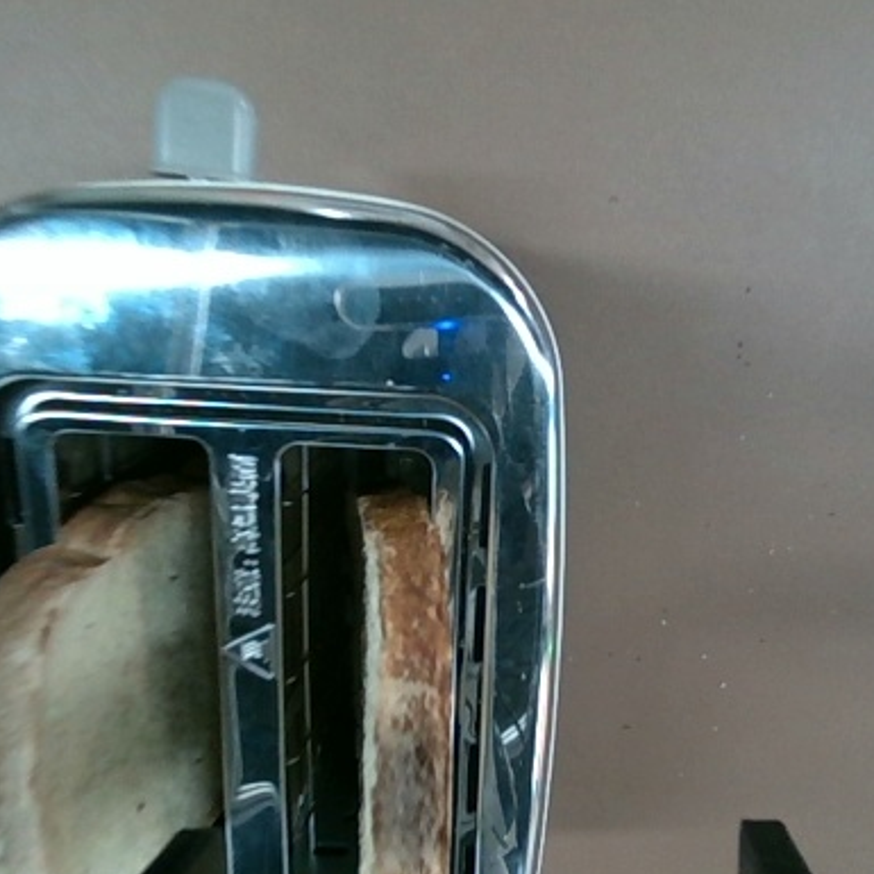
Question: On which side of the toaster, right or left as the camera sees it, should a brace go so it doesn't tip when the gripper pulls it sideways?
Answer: right

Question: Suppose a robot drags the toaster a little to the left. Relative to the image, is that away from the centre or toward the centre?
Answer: away from the centre

